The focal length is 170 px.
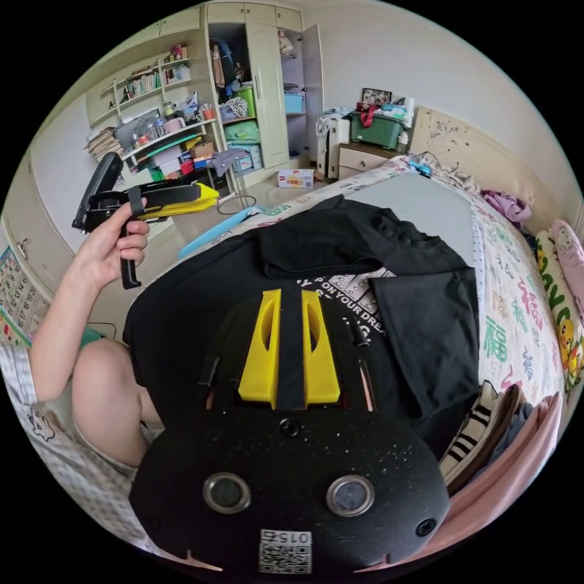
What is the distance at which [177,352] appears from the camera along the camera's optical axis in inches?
10.49

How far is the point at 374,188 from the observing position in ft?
2.201

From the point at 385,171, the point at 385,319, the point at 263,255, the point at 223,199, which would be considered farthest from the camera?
the point at 223,199

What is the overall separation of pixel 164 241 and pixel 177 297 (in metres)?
1.993

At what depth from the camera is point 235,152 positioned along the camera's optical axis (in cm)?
130.6

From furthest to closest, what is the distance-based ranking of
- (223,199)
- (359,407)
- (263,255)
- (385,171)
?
(223,199), (385,171), (263,255), (359,407)

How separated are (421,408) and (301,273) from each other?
0.330 metres

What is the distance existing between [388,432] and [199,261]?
0.450 m

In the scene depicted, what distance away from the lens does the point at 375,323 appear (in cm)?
28.4

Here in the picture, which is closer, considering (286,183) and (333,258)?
(333,258)

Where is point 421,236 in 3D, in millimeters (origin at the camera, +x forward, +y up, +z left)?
(421, 189, -407)

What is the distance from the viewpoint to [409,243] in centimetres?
40.0

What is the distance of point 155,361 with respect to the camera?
257 millimetres

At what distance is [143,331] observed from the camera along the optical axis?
0.292 m

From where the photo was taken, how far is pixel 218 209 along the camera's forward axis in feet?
6.210

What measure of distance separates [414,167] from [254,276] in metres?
1.774

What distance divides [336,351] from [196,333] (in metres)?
0.292

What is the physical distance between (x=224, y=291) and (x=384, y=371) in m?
0.335

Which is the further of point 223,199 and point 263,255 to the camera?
point 223,199

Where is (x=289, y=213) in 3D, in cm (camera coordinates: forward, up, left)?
(55.7, 29.3, 0.7)

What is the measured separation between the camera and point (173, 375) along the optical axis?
24.4 cm

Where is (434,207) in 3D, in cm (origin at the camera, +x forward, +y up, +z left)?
(56.9, 42.0, -67.2)
